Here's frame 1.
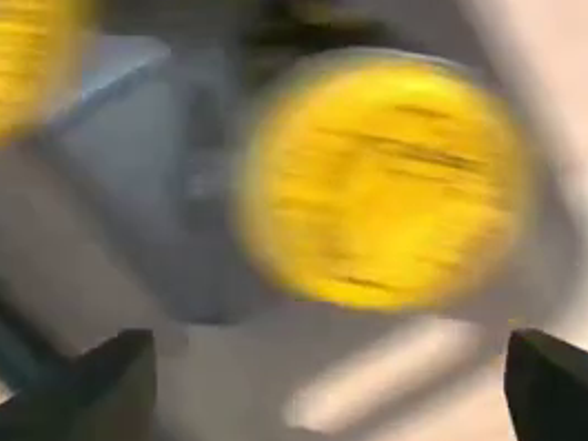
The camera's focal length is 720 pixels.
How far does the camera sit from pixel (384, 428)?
It's roughly 31.0cm from the lens.

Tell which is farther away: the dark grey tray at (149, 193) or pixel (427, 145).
The dark grey tray at (149, 193) lies farther out.

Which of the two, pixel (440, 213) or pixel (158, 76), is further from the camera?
pixel (158, 76)

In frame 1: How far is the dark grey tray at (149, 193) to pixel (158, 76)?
They're about 4.1cm apart.

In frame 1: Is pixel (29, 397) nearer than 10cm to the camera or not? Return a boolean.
true

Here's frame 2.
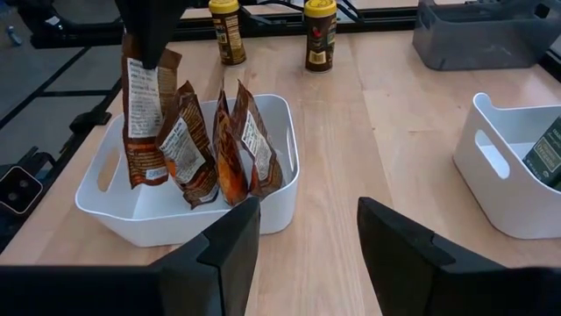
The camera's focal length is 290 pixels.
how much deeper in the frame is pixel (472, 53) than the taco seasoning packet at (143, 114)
21.5cm farther.

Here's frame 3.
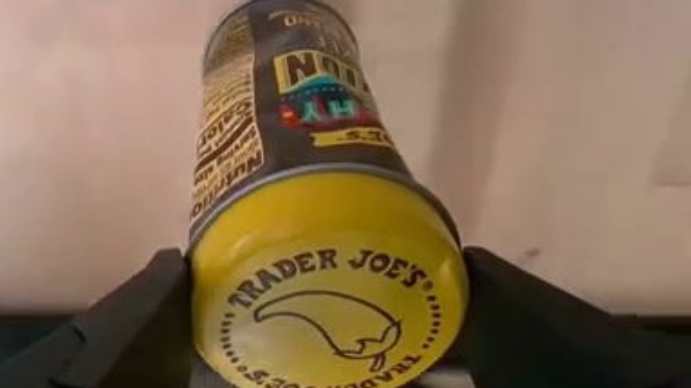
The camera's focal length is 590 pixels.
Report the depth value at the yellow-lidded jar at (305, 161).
Roughly 9.1cm.

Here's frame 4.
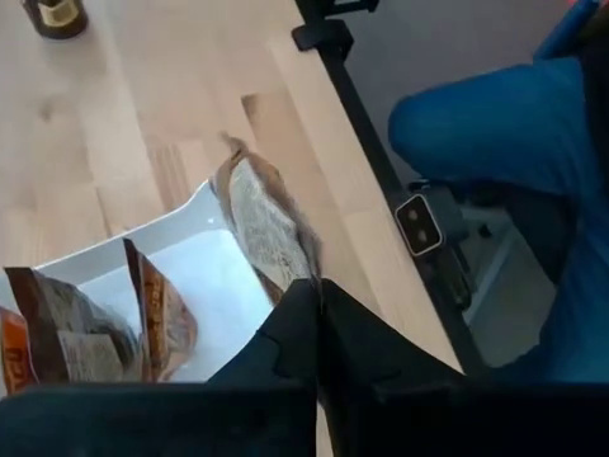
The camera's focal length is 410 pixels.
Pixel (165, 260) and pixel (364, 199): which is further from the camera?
The more distant is pixel (364, 199).

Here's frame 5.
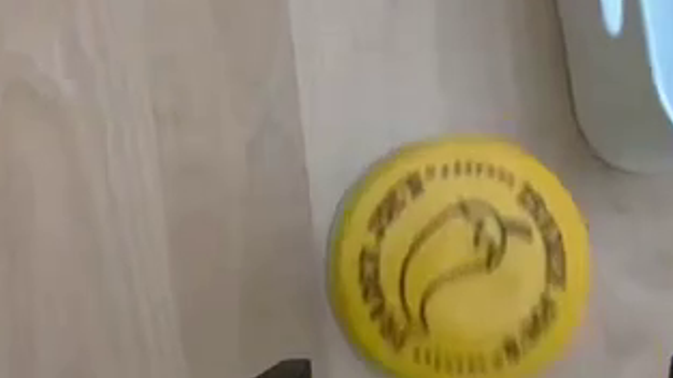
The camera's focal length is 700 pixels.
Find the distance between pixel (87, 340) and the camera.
23.2cm.

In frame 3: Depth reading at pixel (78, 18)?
20.2cm from the camera.

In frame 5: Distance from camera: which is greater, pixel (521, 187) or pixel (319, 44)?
Pixel (319, 44) lies farther out.

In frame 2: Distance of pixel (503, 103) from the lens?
Roughly 41.1cm.

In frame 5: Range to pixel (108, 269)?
It's about 23.4cm away.

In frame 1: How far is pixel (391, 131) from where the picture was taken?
About 12.8cm from the camera.

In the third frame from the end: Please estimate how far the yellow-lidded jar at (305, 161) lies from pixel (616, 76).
Close to 18.8cm.

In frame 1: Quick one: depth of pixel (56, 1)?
Around 10.9cm.

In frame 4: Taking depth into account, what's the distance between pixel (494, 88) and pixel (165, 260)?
They're about 46.5cm apart.

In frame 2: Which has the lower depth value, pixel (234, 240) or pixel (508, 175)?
Should be pixel (234, 240).

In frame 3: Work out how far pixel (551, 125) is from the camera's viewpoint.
Somewhere near 24.5cm.

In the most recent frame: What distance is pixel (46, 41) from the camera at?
Close to 24.2cm.

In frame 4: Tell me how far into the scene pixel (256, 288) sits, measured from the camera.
Estimated at 31.6cm.

